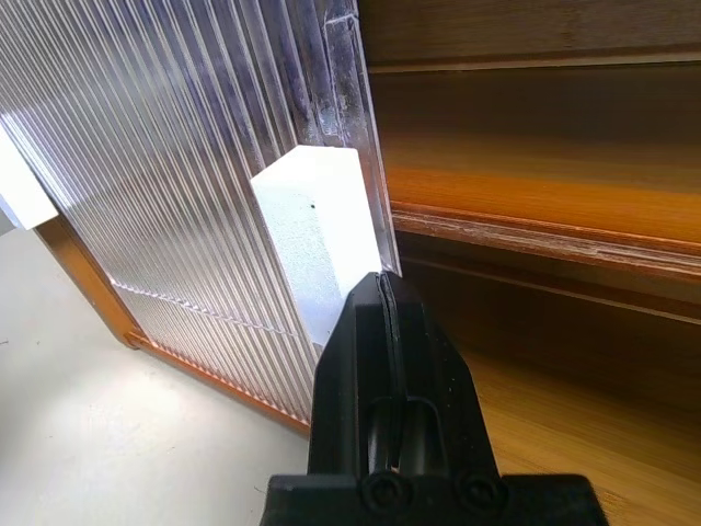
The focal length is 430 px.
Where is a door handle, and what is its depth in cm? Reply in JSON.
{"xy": [318, 224], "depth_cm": 9.4}
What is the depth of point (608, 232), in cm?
21.2
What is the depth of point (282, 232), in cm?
10.3
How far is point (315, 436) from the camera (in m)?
0.068
